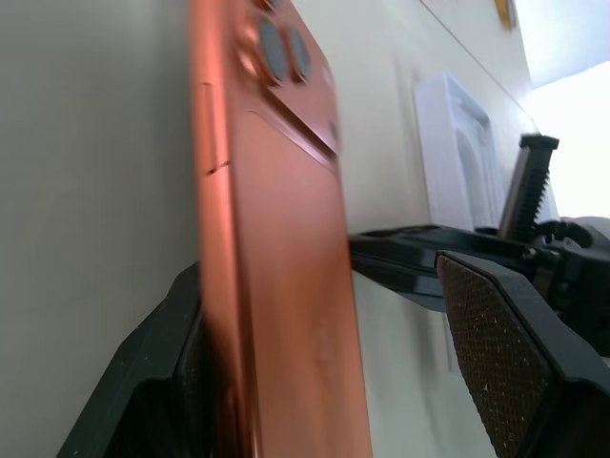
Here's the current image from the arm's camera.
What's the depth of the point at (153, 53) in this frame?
9.2 centimeters
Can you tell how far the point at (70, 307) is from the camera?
7.0 centimeters
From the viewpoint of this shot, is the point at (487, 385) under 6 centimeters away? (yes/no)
no
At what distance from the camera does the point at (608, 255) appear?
14.0 centimeters
